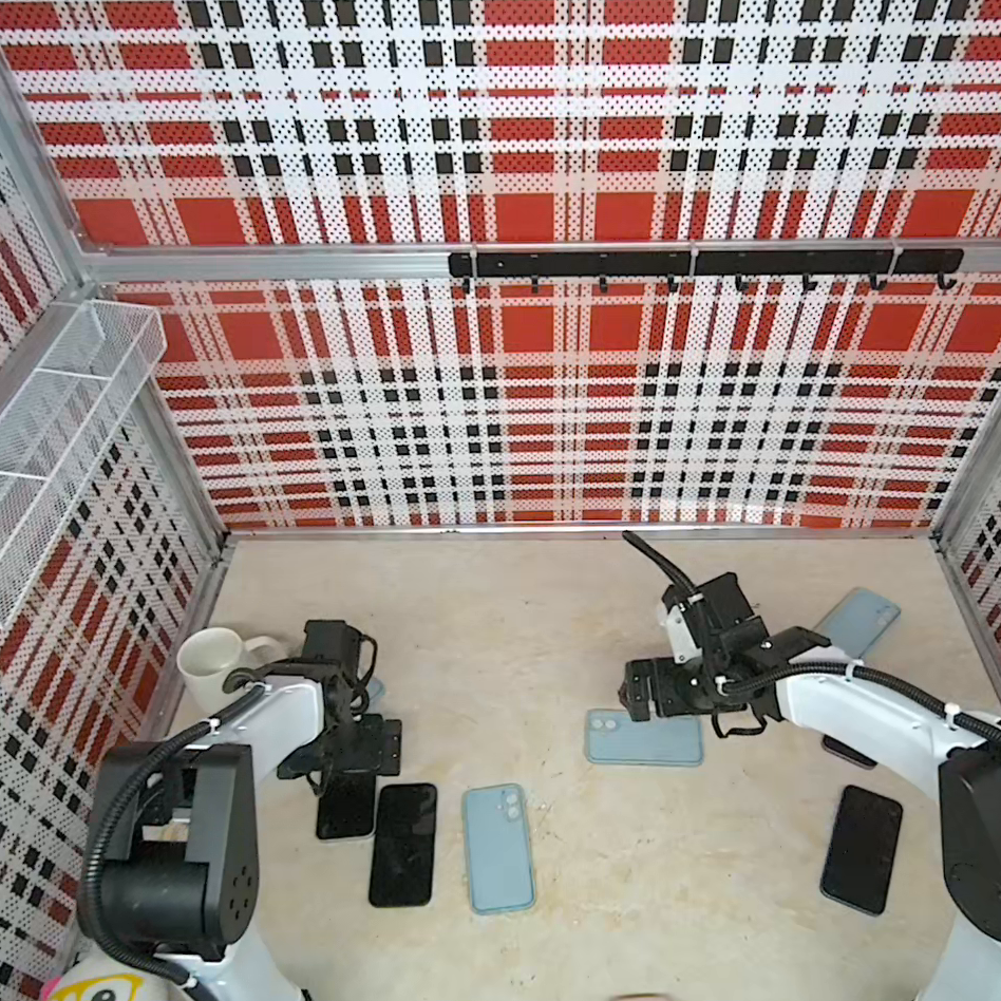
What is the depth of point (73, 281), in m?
0.907
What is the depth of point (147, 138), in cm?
82.2
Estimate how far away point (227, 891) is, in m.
0.488
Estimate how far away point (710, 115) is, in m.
0.806
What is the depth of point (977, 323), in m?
0.998
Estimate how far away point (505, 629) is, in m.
1.116
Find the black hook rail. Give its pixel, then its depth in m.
(873, 265), 0.897 m
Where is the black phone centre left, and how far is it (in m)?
(407, 813), 0.929 m
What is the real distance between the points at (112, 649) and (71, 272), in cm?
45.6
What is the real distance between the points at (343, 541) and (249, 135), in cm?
60.0
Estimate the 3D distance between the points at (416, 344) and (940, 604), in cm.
83.9
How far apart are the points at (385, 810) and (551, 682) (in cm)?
28.2
